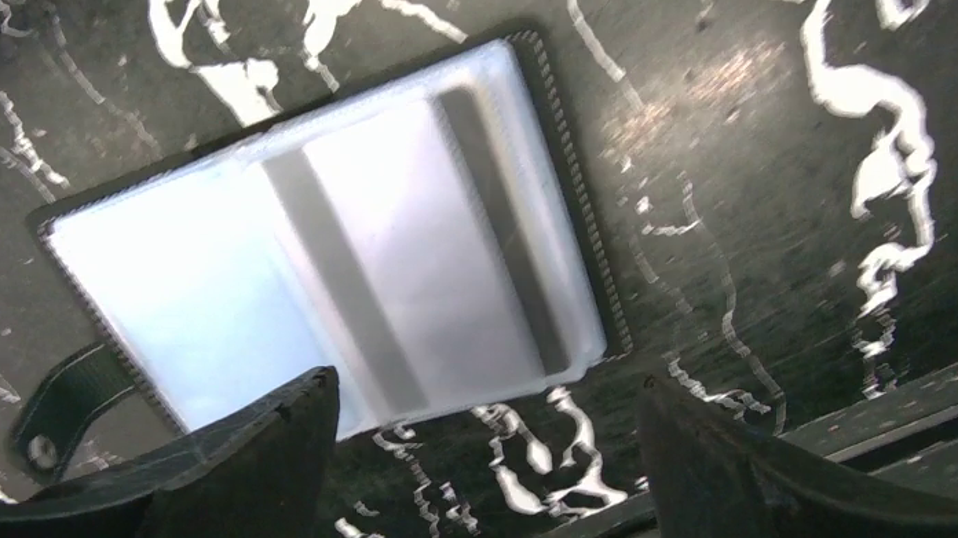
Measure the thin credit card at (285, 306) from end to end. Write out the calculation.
Actual size: about 14.1 cm
Opposite edges: (134, 366), (565, 198)
Size in pixels = sqrt((565 - 134)^2 + (366 - 198)^2) = 463 px
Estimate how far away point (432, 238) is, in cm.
16.1
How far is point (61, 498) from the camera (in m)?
0.07
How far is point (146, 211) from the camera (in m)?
0.16
